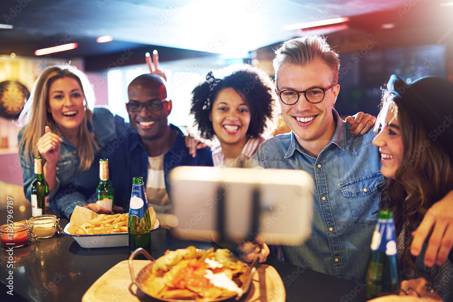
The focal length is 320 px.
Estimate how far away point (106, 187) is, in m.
1.683
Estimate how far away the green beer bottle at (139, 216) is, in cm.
120.9
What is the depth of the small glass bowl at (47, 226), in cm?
145.6
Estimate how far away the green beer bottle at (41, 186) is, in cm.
167.2
